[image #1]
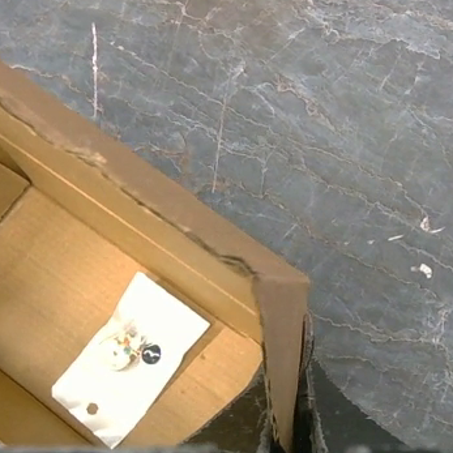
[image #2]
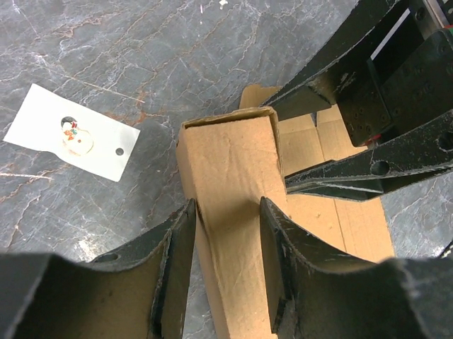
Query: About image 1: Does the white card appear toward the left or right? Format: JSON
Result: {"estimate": "left"}
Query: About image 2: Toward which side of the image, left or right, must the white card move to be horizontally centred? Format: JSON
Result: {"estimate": "right"}
